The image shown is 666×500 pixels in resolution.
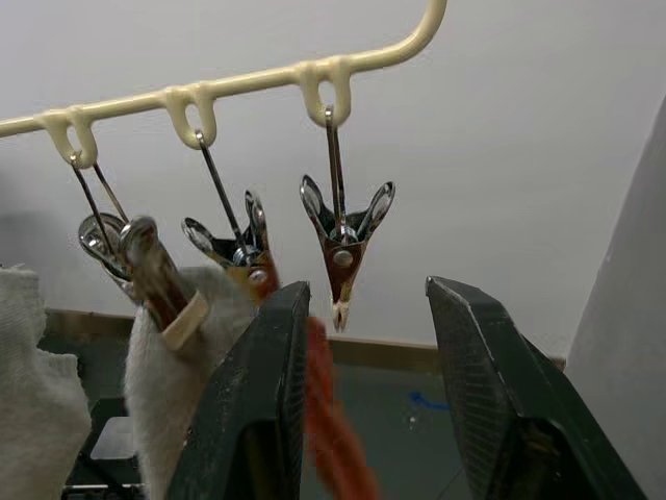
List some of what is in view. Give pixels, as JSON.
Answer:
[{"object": "empty end clip", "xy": [342, 241]}]

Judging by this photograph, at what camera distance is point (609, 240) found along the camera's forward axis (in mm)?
842

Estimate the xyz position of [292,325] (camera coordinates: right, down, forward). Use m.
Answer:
(-0.008, 0.015, 0.078)

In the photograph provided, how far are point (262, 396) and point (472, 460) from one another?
0.042m

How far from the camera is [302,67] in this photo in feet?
0.554

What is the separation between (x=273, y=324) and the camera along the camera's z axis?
7.8cm

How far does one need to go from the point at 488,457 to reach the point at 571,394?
0.68 inches

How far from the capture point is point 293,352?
74 millimetres

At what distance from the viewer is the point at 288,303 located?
0.085 meters

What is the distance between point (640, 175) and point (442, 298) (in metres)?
0.787

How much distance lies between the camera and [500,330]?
7.4 centimetres

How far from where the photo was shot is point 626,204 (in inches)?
28.67

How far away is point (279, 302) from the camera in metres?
0.087

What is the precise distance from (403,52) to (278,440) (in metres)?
0.169

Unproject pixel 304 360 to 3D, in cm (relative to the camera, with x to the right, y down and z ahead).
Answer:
(-0.6, 2.2, 8.1)
